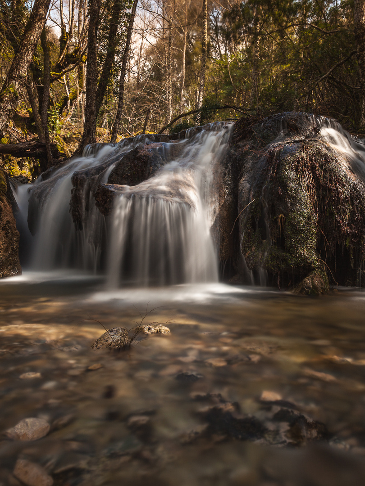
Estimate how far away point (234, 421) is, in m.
1.497
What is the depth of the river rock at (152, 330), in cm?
285.2
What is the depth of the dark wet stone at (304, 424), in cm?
146.7
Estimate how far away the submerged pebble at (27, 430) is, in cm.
143.7
